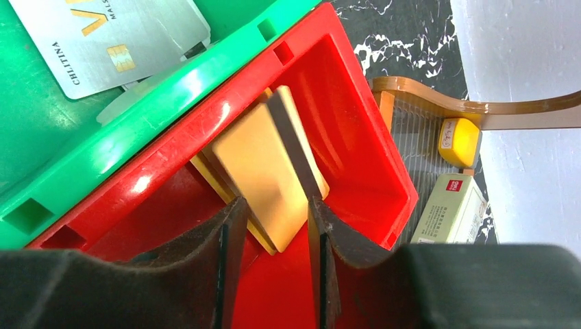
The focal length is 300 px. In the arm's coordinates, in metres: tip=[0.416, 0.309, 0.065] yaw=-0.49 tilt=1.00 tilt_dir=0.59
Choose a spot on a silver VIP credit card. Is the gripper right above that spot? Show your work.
Silver VIP credit card: pixel (109, 41)
Going straight down, the gripper lands at: (263, 200)
Offset right in the image ~ -0.067 m
Offset up in the image ~ 0.077 m
Image right, in the arm's axes = (cos(yaw), sin(yaw)) = (cos(-0.49), sin(-0.49)) = (0.882, -0.471)
Image up, in the arm's axes = (-sin(yaw), cos(yaw)) = (0.471, 0.882)
Move = offset right * image right + offset up * image up = -0.067 * (0.882, -0.471) + 0.077 * (0.471, 0.882) = (-0.023, 0.099) m
New position = tip + move = (0.416, 0.309) + (-0.023, 0.099) = (0.393, 0.408) m
Distance to move = sqrt((-0.023)**2 + 0.099**2) = 0.102 m
Lined up (within 0.02 m)? 0.102 >= 0.02, so no
